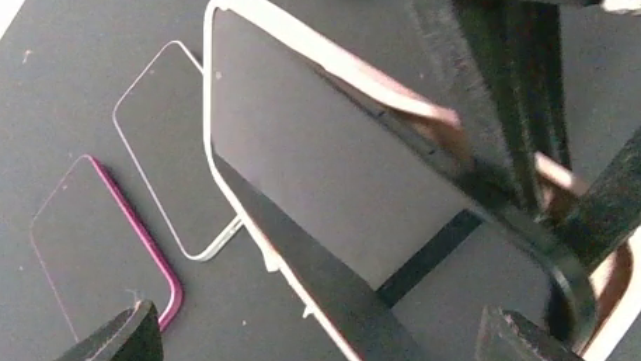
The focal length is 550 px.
fingertips to the case at column 630, row 285, forward component along the approach axis only? (in cm) Reply in plain English. Answer: Around 0.9 cm forward.
How far should the hand move laterally to line up with the case at column 630, row 285? (in cm) Reply in plain English. Answer: Maybe 5.7 cm right.
How far do you have to raise or lower the gripper, in its own frame, to point straight at the case at column 630, row 285? (in cm) Reply in plain English. Answer: Roughly 0.5 cm up.
